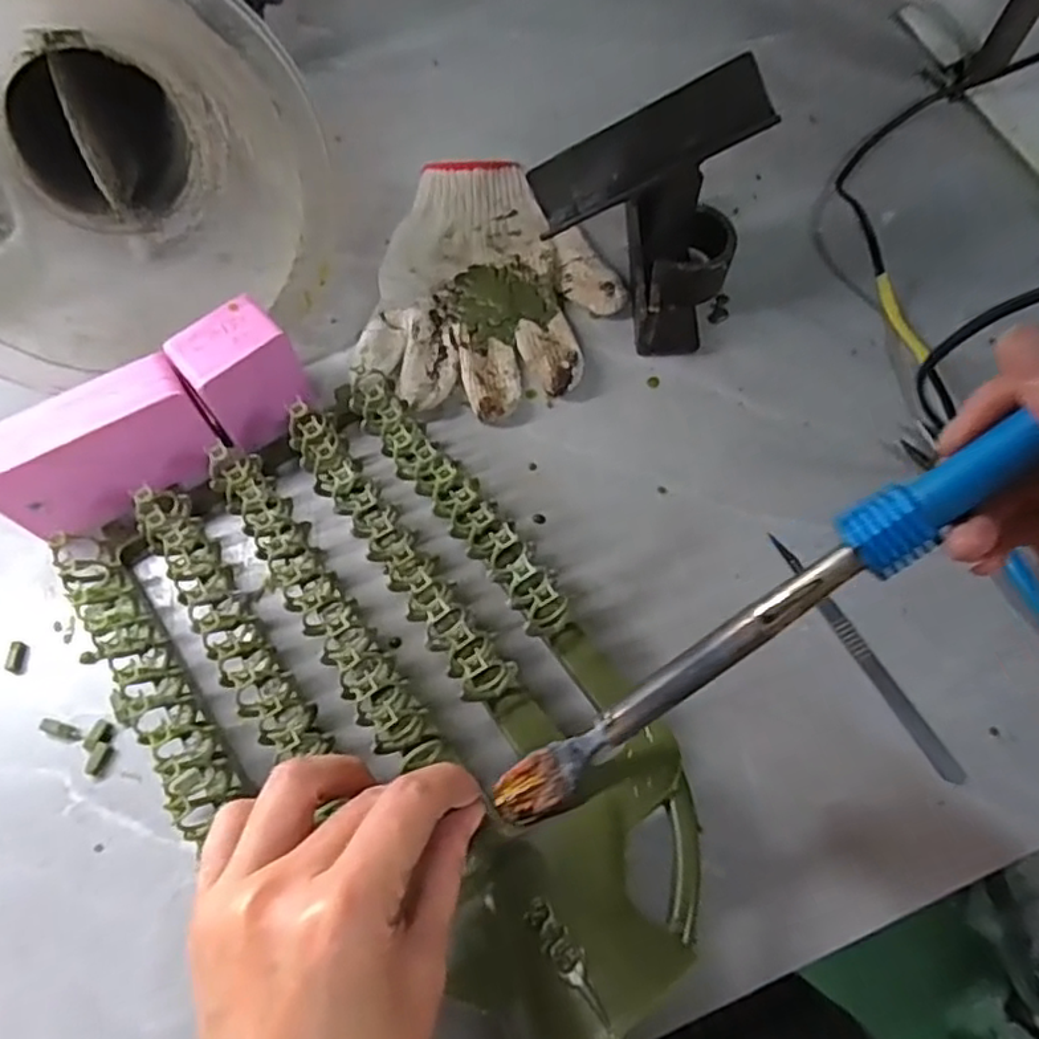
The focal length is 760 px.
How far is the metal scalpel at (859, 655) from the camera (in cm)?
39.0
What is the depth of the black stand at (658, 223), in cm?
44.4
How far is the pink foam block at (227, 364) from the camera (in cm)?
42.8
